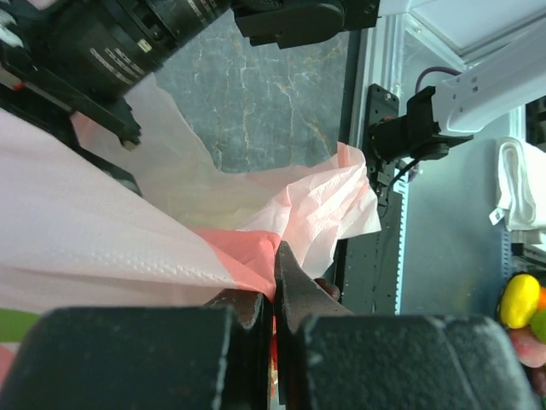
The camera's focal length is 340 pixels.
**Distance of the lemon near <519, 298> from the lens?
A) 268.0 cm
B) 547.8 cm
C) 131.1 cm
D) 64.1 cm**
D

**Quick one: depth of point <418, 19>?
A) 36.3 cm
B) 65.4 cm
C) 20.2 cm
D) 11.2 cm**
B

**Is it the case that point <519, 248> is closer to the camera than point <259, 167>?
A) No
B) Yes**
A

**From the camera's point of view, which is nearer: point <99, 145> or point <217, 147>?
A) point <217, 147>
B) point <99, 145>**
B

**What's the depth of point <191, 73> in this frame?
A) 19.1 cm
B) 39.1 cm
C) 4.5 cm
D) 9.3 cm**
B

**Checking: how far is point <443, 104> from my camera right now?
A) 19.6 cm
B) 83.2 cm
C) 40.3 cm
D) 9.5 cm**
C

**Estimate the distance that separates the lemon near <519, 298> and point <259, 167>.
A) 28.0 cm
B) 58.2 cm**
B

